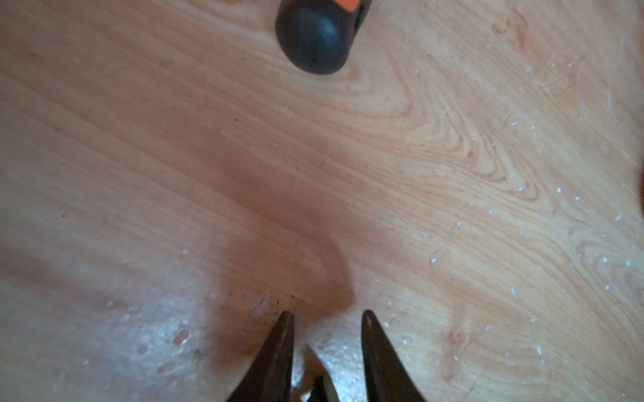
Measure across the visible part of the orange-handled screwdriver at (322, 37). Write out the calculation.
Physical size ≈ 2.8 cm
Edges: (277, 37), (355, 37)
Size in pixels = 355 − 277 = 78 px
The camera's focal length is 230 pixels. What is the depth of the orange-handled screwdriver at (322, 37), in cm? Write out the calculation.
Depth = focal length × physical size / size in pixels = 230 × 2.8 / 78 = 8.3 cm
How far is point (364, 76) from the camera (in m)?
0.107
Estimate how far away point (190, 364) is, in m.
0.083
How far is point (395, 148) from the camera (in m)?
0.111
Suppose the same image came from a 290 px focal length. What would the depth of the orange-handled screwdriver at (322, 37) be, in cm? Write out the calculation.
Depth = focal length × physical size / size in pixels = 290 × 2.8 / 78 = 10.4 cm
